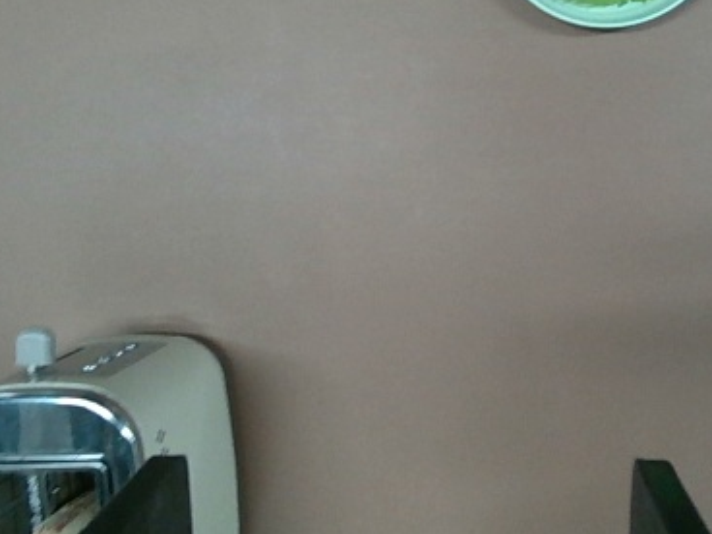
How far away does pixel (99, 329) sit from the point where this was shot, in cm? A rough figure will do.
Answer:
71 centimetres
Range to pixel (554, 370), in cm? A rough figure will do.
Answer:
64 centimetres
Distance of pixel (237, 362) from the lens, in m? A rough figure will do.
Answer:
0.69 metres
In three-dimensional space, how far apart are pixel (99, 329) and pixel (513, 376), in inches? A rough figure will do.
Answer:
15 inches
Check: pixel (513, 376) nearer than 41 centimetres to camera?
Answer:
no
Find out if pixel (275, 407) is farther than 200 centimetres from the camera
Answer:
no
